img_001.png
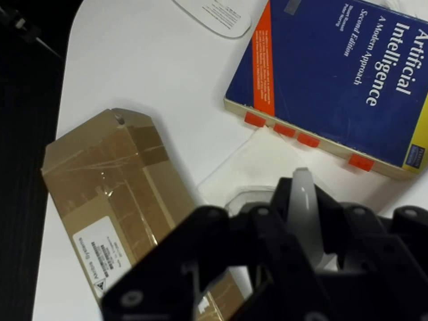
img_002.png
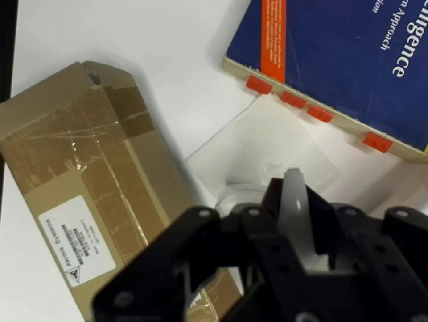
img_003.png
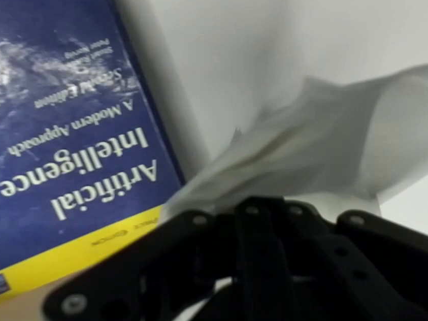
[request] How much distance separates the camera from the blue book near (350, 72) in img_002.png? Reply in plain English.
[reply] The blue book near (350, 72) in img_002.png sits about 31.9 centimeters away.
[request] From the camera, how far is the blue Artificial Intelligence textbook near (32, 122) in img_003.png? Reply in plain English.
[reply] Around 25.2 centimeters.
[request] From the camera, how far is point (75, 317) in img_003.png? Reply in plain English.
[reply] Roughly 8.0 centimeters.
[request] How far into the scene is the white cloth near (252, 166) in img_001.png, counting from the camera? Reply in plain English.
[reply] The depth is 41.5 centimeters.
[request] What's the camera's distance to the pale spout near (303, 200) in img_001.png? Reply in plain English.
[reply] Maybe 14.1 centimeters.
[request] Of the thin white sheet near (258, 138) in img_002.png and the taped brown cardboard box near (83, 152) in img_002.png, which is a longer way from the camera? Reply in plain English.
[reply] The thin white sheet is further away.
